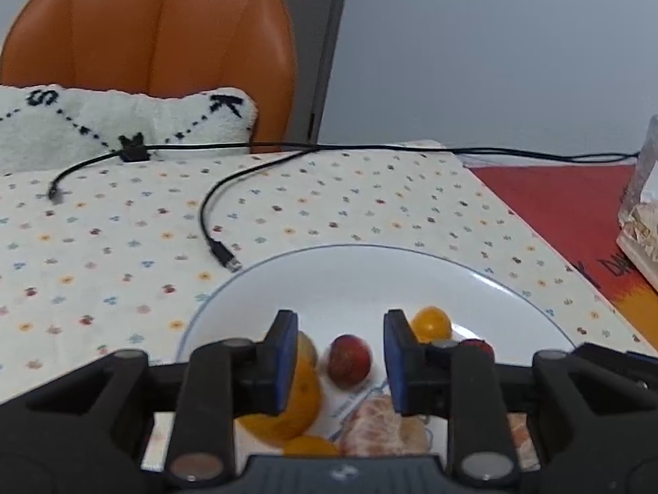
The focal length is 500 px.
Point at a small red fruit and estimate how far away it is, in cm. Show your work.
Position in the image: (349, 356)
Edges: (328, 359), (371, 365)
Size in the image = √((371 - 328)² + (365 - 359)²) = 43 px
Real size ≈ 2.1 cm
Depth = focal length × real size / size in the image = 500 × 2.1 / 43 = 24.4 cm
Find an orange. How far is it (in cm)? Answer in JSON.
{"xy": [276, 431], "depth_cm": 18.5}
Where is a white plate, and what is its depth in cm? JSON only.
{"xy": [339, 289], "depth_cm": 27.6}
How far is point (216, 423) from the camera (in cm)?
7.2
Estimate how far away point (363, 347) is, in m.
0.233
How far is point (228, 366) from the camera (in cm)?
9.3
